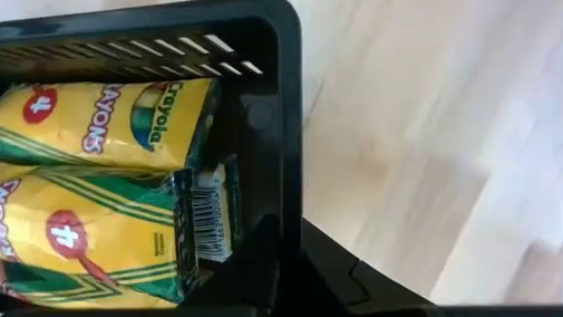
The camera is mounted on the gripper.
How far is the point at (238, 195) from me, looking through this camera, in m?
0.143 m
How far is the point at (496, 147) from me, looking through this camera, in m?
0.180 m
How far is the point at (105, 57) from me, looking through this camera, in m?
0.112 m
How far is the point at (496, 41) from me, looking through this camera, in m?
0.177 m
